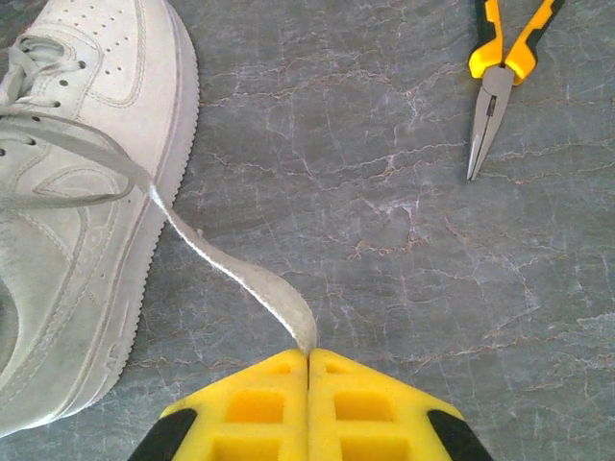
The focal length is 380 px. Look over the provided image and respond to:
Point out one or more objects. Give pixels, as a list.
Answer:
- flat white lace (276, 294)

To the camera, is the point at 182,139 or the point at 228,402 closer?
the point at 228,402

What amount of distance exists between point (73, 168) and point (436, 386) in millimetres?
230

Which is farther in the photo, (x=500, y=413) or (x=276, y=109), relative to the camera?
(x=276, y=109)

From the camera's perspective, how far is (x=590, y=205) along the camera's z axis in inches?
8.48

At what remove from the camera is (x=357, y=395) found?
0.07 meters

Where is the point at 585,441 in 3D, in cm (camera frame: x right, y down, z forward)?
(14.7, 11.5, 20.0)

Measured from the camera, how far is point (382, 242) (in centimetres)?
22.9

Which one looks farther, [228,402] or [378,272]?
[378,272]

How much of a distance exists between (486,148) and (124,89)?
0.21 meters

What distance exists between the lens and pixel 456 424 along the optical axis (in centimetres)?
6.1

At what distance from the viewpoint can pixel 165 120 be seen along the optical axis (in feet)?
0.75

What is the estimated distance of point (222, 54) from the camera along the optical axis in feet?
0.86

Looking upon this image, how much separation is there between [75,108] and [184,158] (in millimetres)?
66

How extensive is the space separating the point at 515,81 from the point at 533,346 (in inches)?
6.10

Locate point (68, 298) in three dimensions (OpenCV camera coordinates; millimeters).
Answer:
(-125, 37, 192)

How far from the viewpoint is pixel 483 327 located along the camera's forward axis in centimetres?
21.5

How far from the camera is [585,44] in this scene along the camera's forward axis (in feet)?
0.75
